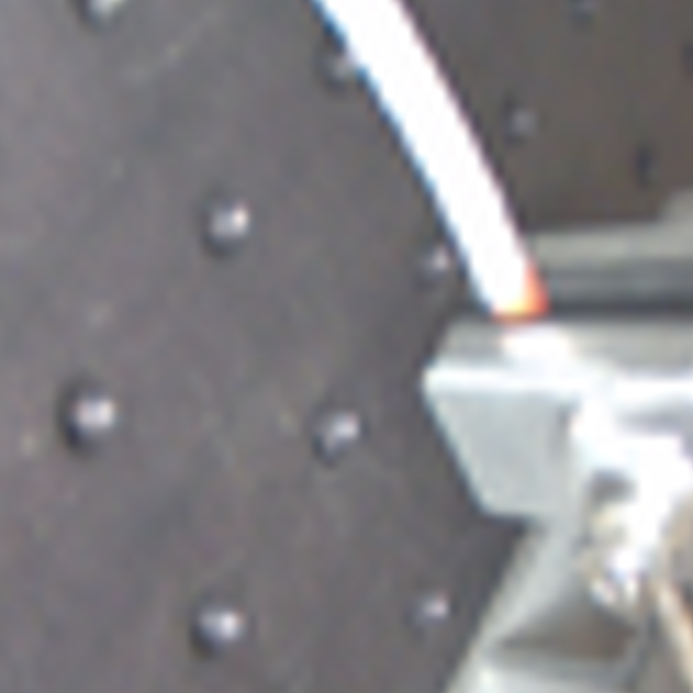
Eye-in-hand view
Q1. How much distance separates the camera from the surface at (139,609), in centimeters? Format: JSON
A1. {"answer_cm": 12.5}

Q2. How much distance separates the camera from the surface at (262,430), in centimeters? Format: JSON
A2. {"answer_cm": 13.7}

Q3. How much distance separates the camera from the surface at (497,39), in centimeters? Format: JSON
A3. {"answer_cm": 16.7}

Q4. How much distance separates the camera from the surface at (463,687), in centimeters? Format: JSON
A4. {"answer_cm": 15.7}

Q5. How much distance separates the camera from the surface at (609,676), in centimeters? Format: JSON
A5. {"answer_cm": 14.3}

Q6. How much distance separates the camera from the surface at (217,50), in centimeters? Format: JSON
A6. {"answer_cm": 13.4}

